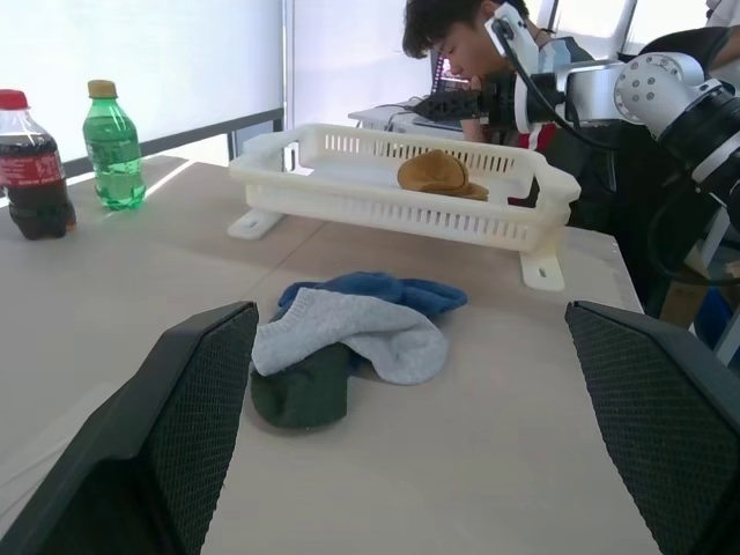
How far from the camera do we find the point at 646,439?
74mm

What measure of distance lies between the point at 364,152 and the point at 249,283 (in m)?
0.324

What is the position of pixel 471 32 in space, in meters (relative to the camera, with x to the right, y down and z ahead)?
(0.197, -0.502, 0.894)

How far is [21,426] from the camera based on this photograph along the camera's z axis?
29.4cm

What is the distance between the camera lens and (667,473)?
6.9 centimetres

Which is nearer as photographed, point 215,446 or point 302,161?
point 215,446

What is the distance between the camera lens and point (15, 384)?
32.6 cm

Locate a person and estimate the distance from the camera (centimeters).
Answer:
(444, 46), 95.7 centimeters

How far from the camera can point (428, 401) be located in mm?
337

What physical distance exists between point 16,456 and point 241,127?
1202 millimetres

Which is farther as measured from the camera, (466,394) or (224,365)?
(466,394)

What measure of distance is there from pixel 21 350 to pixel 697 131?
56.9 cm

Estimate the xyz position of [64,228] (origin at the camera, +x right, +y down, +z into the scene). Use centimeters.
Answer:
(-38.0, -6.8, 54.9)

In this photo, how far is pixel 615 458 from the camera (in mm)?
84

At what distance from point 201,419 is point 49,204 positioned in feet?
1.931

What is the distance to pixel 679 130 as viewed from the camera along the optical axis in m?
0.363

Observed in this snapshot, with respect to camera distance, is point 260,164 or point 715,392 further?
point 260,164

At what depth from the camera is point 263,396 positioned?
305 millimetres
